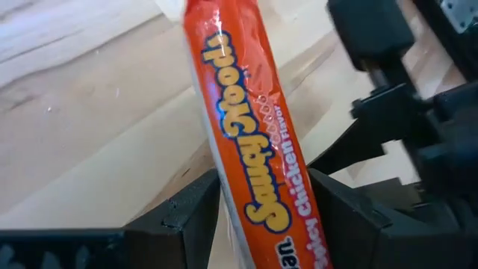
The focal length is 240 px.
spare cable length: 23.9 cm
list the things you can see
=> An orange packet with blue and yellow lettering, black gripper parts and a pale wood-look surface.
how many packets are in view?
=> There is one packet.
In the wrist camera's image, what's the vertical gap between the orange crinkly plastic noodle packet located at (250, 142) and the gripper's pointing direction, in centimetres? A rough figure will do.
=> up 3 cm
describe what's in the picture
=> A shiny orange packet is seen close up between black gripper parts, above a pale surface with a wood-like grain.
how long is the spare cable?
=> 23.9 cm
